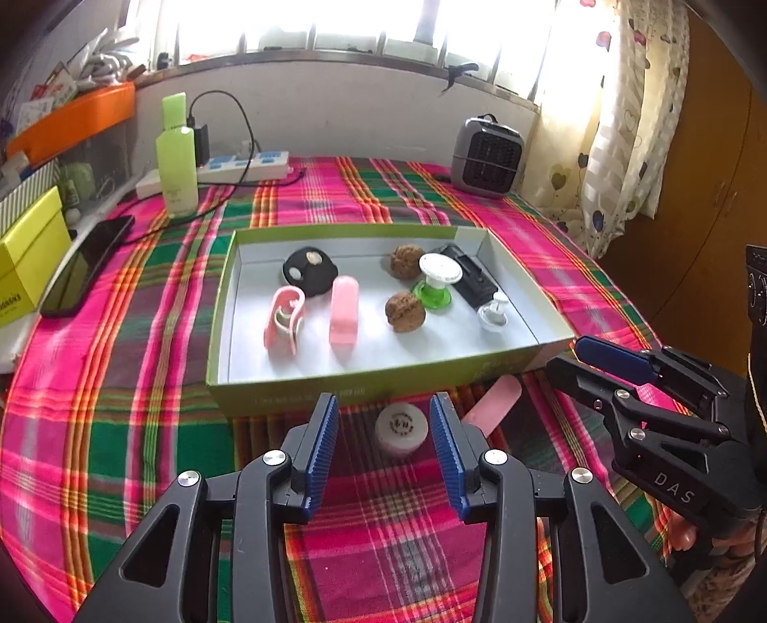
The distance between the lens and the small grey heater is 39.9 cm.
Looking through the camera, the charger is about 31.2 cm away.
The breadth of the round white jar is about 3.0 cm.
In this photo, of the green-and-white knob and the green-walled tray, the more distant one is the green-and-white knob.
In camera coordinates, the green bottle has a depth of 23.2 cm.
